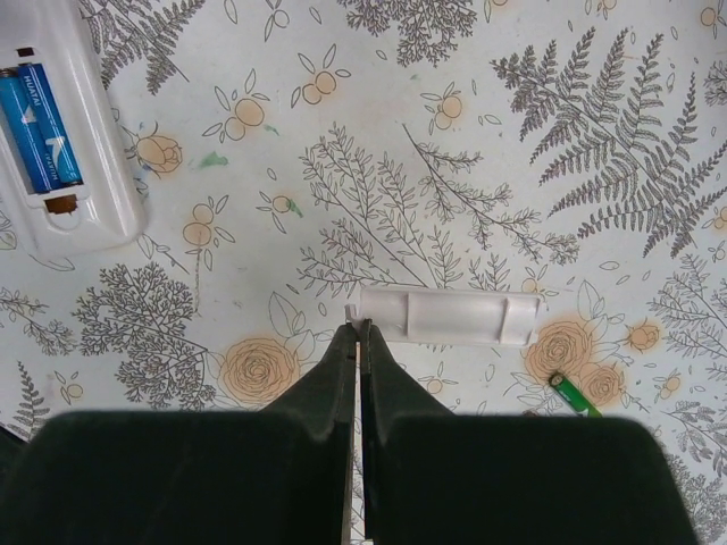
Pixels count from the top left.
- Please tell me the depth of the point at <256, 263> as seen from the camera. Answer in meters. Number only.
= 0.218
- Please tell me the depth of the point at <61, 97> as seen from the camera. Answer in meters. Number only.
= 0.168
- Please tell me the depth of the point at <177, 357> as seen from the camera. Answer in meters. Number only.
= 0.225
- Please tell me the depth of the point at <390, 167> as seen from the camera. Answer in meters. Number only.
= 0.216
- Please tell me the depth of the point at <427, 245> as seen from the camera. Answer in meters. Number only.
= 0.230
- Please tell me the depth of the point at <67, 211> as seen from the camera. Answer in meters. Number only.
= 0.179
